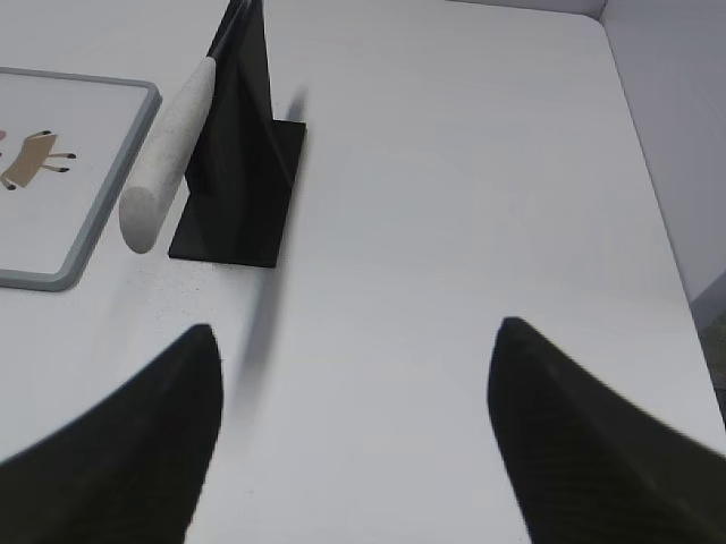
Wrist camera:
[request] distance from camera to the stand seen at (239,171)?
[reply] Depth: 38.1 cm.
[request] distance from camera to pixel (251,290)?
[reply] Depth: 38.5 cm.
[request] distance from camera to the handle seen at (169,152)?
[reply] Depth: 26.2 cm.
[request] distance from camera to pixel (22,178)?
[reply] Depth: 42.6 cm.
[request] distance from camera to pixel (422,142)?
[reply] Depth: 48.1 cm.
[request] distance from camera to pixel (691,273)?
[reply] Depth: 40.4 cm.
